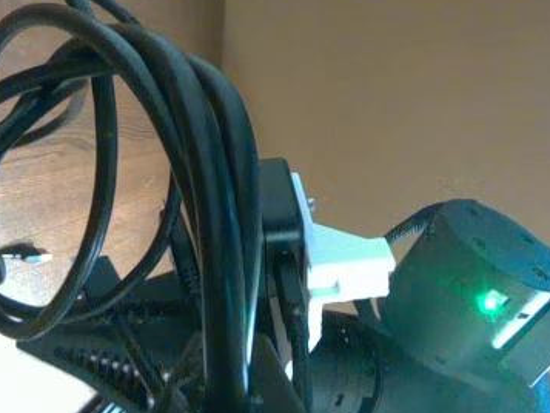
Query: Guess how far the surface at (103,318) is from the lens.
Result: 0.204m
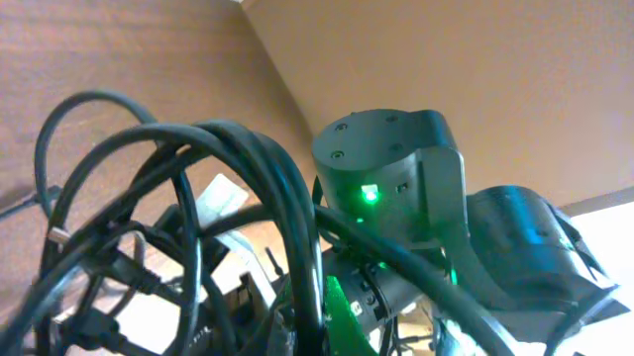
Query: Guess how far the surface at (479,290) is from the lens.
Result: 0.169m
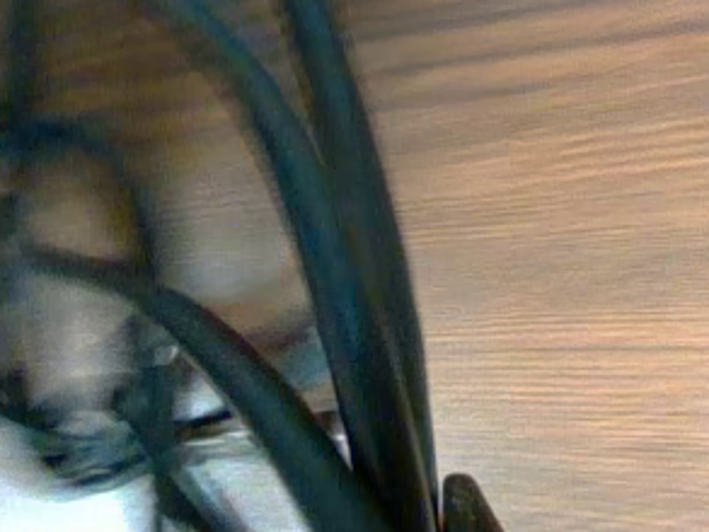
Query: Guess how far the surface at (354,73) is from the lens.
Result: 0.221m
